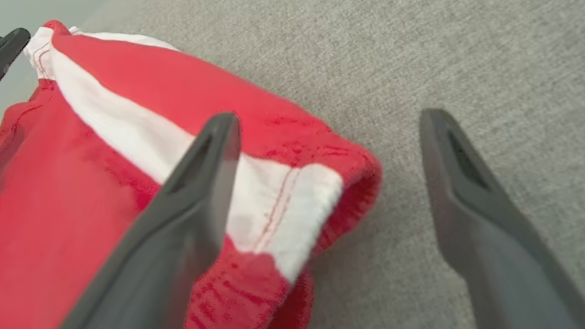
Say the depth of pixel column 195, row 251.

By my estimate, pixel column 195, row 251 is 8.7 centimetres from the camera.

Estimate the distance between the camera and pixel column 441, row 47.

Measured from the camera, pixel column 441, row 47 is 14.1 centimetres away.

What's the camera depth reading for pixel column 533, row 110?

The range from the camera to pixel column 533, row 110 is 11.8 centimetres.

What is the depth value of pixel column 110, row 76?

The distance from the camera to pixel column 110, row 76 is 21.7 centimetres.

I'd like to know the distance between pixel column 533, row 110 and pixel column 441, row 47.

As the crow flies, pixel column 533, row 110 to pixel column 441, row 47 is 3.5 centimetres.

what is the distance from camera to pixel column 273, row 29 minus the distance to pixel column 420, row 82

The difference in camera distance, pixel column 273, row 29 minus pixel column 420, row 82, is 5.6 centimetres.

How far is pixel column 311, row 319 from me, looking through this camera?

Pixel column 311, row 319 lies at roughly 13.9 centimetres from the camera.

